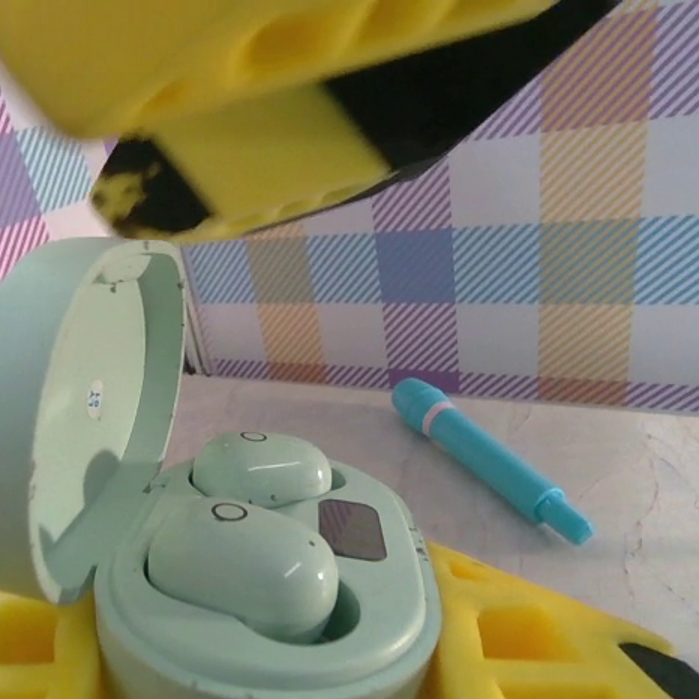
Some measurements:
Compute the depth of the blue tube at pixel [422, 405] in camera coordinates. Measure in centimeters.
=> 56.5
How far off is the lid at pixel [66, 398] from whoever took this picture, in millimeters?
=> 69
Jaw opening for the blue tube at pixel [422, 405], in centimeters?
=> 3.3
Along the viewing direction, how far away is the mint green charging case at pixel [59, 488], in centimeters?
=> 6.7
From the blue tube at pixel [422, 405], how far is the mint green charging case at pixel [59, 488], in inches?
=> 20.8
